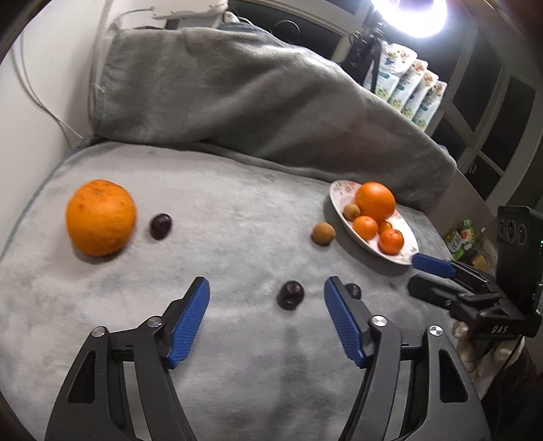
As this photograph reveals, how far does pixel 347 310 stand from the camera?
0.08 m

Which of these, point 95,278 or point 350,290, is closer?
point 95,278

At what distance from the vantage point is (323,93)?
0.898 feet

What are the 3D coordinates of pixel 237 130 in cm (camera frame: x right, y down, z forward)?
(-4.7, -15.0, 30.3)

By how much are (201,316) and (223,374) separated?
6.0 centimetres

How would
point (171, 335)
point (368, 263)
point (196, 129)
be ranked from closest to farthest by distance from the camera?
point (171, 335) → point (368, 263) → point (196, 129)

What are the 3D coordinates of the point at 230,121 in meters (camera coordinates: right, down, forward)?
(-0.055, -0.154, 0.279)

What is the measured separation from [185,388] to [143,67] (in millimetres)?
376

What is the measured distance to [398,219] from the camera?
33.3cm

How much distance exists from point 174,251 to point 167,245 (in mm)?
10

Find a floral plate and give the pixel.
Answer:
(339, 200)

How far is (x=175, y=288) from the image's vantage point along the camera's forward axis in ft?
0.51

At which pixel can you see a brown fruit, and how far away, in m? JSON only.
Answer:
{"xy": [323, 233], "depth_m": 0.241}

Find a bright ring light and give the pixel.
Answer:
(411, 13)

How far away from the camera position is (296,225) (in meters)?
0.26

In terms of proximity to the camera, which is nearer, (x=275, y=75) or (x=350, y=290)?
(x=350, y=290)

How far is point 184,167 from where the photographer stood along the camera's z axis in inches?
10.53

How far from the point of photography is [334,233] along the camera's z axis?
247 mm

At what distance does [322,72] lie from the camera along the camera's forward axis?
0.818 ft

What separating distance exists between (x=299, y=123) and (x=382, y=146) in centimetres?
17.9
